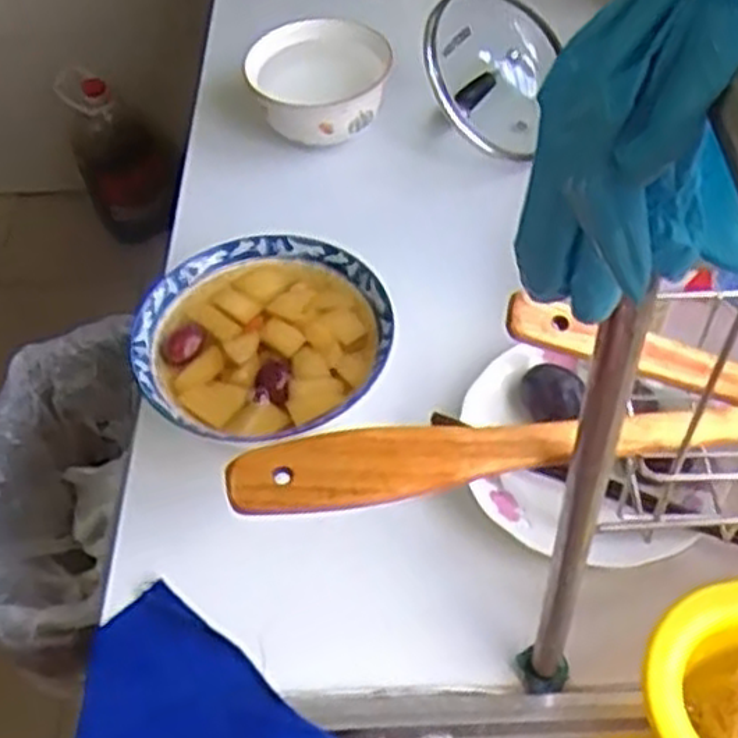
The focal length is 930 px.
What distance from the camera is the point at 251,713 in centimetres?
54.4

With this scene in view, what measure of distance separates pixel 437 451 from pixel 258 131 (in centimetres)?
53.1

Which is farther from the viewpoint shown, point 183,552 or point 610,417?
point 183,552

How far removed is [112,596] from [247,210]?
399 millimetres

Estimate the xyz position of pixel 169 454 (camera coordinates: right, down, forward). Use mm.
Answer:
(-135, 58, 646)

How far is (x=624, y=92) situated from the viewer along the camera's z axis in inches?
7.22

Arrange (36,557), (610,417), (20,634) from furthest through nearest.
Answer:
(36,557), (20,634), (610,417)

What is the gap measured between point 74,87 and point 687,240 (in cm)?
162.1

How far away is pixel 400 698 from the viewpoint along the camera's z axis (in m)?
0.550

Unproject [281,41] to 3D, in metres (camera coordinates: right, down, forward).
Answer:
(-0.076, -0.287, 0.806)

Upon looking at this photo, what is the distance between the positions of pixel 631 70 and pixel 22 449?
0.676 meters

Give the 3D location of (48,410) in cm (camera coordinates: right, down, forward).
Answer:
(-26.6, 3.3, 79.4)

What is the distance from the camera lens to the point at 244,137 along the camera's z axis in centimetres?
82.9

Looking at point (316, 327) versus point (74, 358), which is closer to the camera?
point (316, 327)

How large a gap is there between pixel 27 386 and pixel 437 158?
0.395 m

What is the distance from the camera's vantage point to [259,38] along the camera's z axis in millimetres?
815

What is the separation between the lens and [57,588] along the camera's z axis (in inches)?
28.88

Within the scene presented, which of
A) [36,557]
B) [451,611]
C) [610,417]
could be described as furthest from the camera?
[36,557]

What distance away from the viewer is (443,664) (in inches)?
22.04

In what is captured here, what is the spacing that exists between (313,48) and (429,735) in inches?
22.19

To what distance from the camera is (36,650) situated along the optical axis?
0.645m

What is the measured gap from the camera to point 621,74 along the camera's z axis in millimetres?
185
